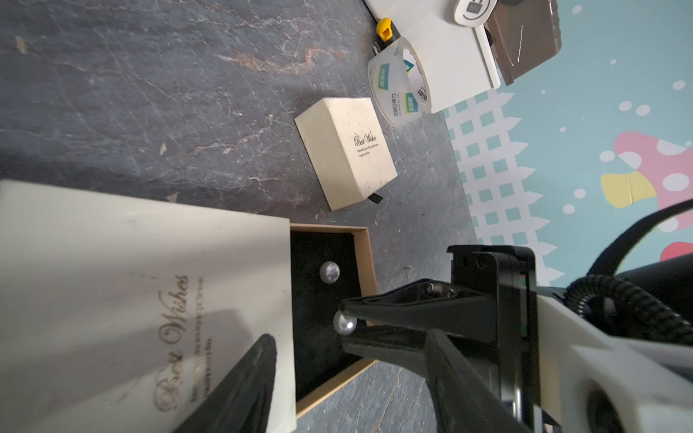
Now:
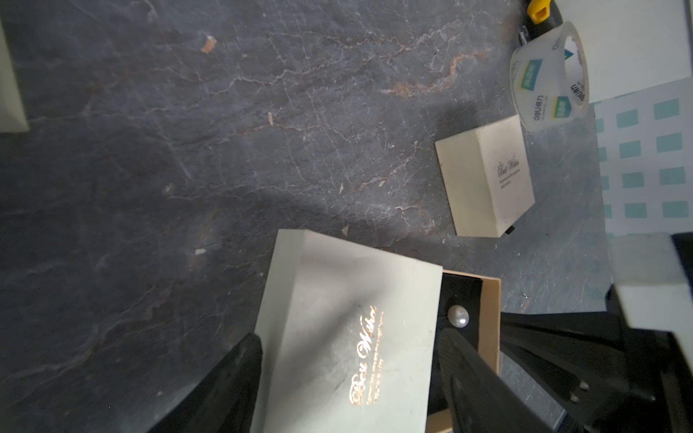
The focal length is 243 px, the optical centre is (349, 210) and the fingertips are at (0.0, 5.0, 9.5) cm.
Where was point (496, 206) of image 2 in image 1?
[355, 171]
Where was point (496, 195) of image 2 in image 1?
[355, 161]
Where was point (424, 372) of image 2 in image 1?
[283, 339]
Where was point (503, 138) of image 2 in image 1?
[356, 113]
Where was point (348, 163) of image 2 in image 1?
[172, 121]
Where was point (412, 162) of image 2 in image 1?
[267, 134]
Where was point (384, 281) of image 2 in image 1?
[197, 242]
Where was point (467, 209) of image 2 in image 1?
[333, 179]
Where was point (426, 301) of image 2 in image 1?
[272, 259]
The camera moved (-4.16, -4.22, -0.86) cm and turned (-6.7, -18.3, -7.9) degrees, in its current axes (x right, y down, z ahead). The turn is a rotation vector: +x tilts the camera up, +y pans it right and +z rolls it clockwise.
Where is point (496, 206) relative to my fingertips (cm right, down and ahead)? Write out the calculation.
In image 1: (355, 171)
Lens distortion: small
Corrected for the turn = (355, 171) rotated by (6.7, 18.3, 7.9) degrees = (445, 144)
Disparity in y = 144 − 206 = -62 px
Pixels from centre = 144 − 210 = -66 px
Depth = (focal length × move down − pixels from centre × move ahead) ÷ disparity = (243 × (-4.22) − (-66) × (-0.86)) ÷ (-62) = (-1025.46 − 56.76) ÷ (-62) = -1082.22 ÷ (-62) = 17.5 cm
Right of the camera = (x − centre x) × depth ÷ focal length = (496 − 349) × 17.5 ÷ 243 = 10.6 cm
Down from the camera = (y − centre y) × depth ÷ focal length = (206 − 210) × 17.5 ÷ 243 = -0.3 cm
From the fingertips = (right, down, depth) − fingertips = (10.6, -0.3, 17.5) − (0.0, 5.0, 9.5) = (10.6, -5.3, 8.0) cm
Between the fingers? no
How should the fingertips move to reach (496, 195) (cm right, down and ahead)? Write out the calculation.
In image 1: (355, 161)
Lens distortion: small
Corrected for the turn = (355, 161) rotated by (6.7, 18.3, 7.9) degrees = (447, 133)
Disparity in y = 133 − 195 = -62 px
Pixels from centre = 133 − 210 = -77 px
Depth = (focal length × move down − pixels from centre × move ahead) ÷ disparity = (243 × (-4.22) − (-77) × (-0.86)) ÷ (-62) = (-1025.46 − 66.22) ÷ (-62) = -1091.68 ÷ (-62) = 17.6 cm
Right of the camera = (x − centre x) × depth ÷ focal length = (496 − 349) × 17.6 ÷ 243 = 10.6 cm
Down from the camera = (y − centre y) × depth ÷ focal length = (195 − 210) × 17.6 ÷ 243 = -1.1 cm
From the fingertips = (right, down, depth) − fingertips = (10.6, -1.1, 17.6) − (0.0, 5.0, 9.5) = (10.6, -6.1, 8.1) cm
Between the fingers? no
